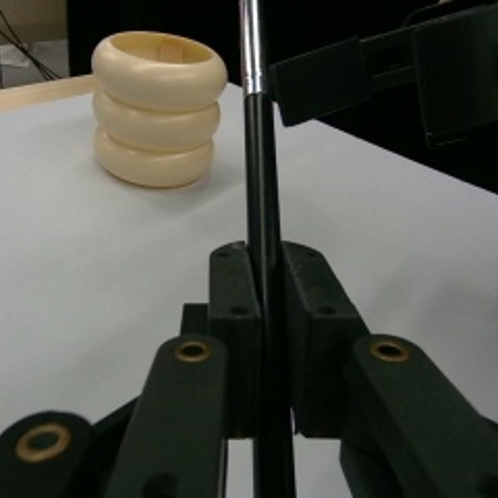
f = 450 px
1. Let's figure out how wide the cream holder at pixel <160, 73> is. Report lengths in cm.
About 9.5 cm.
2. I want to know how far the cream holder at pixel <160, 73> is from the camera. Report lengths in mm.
About 309 mm.
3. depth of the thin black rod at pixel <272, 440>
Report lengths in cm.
About 8.0 cm.
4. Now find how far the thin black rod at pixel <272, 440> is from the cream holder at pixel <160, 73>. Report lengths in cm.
About 28.1 cm.
